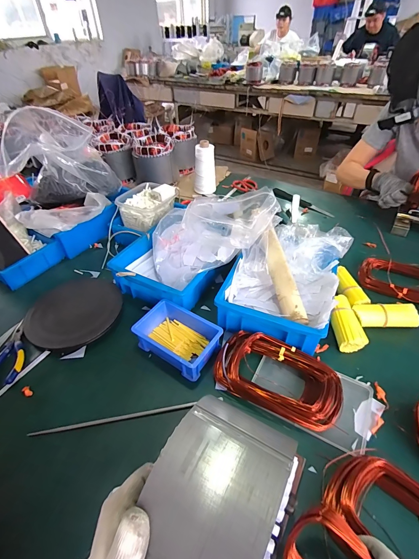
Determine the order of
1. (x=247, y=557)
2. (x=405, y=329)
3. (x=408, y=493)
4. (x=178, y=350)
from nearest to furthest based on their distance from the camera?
(x=247, y=557) < (x=408, y=493) < (x=178, y=350) < (x=405, y=329)

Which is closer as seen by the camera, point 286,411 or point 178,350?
point 286,411

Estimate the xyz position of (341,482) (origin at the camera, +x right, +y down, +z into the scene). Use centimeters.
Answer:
(17.1, 26.3, 37.5)

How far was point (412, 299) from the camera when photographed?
24.79 inches

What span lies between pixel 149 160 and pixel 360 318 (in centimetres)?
84.7

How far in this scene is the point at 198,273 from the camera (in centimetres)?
58.0

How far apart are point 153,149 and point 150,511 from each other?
990 millimetres

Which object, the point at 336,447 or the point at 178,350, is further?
the point at 178,350

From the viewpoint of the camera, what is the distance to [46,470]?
41.1 centimetres

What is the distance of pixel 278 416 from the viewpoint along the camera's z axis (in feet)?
1.504

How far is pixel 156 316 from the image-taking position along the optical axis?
56.9cm

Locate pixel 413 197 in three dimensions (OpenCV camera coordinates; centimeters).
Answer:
(55.3, -22.3, 78.1)

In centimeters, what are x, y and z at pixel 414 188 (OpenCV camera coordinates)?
(54.6, -24.2, 76.7)

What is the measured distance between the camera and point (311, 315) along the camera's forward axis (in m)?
0.510

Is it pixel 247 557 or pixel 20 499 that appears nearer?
pixel 247 557

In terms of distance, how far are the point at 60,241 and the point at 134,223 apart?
0.192 meters

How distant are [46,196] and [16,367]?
0.475m

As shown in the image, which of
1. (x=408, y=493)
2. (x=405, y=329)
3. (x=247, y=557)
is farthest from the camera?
(x=405, y=329)

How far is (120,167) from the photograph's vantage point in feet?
3.572

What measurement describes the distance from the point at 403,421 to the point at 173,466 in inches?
15.69

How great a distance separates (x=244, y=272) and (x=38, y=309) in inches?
17.96

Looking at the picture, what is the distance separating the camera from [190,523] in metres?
0.214

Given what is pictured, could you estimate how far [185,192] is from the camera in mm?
1087
